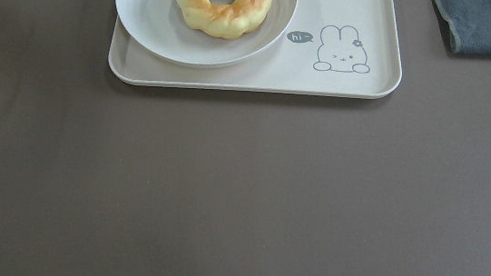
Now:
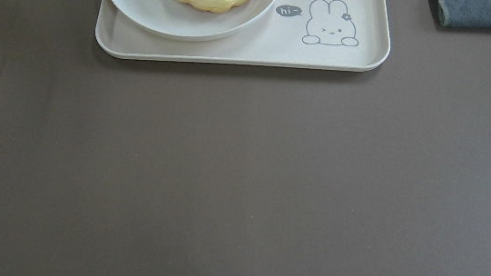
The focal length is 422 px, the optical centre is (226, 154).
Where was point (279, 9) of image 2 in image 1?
[290, 35]
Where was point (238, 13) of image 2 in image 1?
[249, 39]
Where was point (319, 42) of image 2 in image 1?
[330, 68]
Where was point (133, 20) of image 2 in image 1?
[146, 47]
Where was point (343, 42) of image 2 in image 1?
[354, 68]
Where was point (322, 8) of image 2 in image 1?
[333, 34]
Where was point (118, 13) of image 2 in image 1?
[131, 39]
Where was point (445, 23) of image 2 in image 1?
[456, 50]
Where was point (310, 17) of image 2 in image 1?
[321, 43]
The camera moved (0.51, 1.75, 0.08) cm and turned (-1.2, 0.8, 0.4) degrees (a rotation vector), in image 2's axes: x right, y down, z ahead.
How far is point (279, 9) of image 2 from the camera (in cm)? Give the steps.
Match in image 1: (290, 35)
Lens distortion: small
Without the rotation = (290, 35) rotated by (1.2, -0.8, -0.4) degrees = (283, 25)
Disparity in y = 25 - 9 = 16 px
Pixels from centre = 25 - 154 = -129 px
Depth = (focal length * move down - pixels from centre * move ahead) / disparity = (422 * 1.75 - (-129) * 0.08) / 16 = (738.5 - (-10.32)) / 16 = 748.82 / 16 = 46.8 cm
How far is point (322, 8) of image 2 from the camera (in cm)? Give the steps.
Match in image 1: (333, 34)
Lens distortion: small
Without the rotation = (333, 34) rotated by (1.2, -0.8, -0.4) degrees = (327, 24)
Disparity in y = 24 - 8 = 16 px
Pixels from centre = 24 - 154 = -130 px
Depth = (focal length * move down - pixels from centre * move ahead) / disparity = (422 * 1.75 - (-130) * 0.08) / 16 = (738.5 - (-10.4)) / 16 = 748.9 / 16 = 46.8 cm
